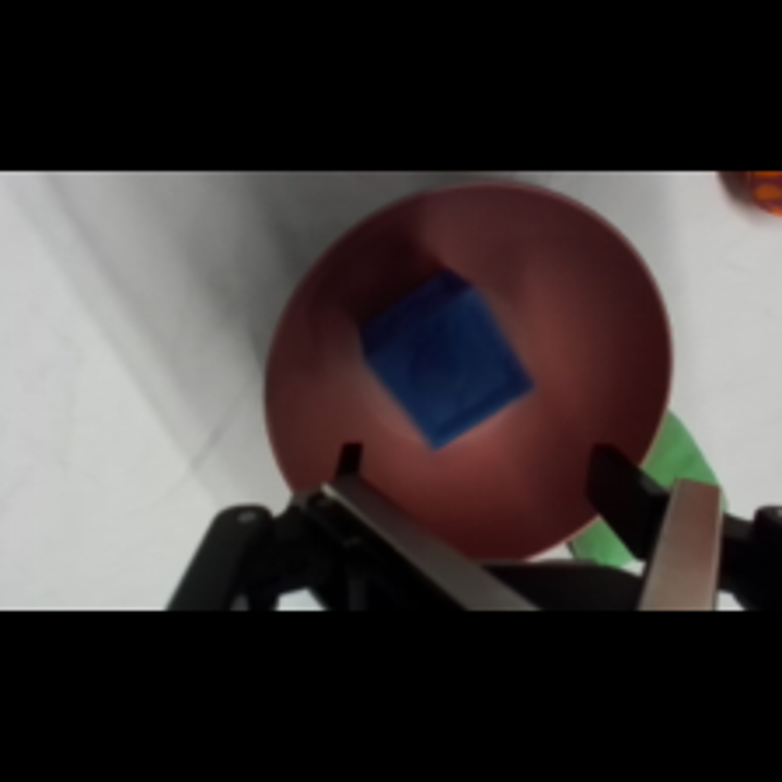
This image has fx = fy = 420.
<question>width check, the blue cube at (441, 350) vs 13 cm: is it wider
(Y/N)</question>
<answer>N</answer>
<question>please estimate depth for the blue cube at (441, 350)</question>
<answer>Approx. 180 mm</answer>
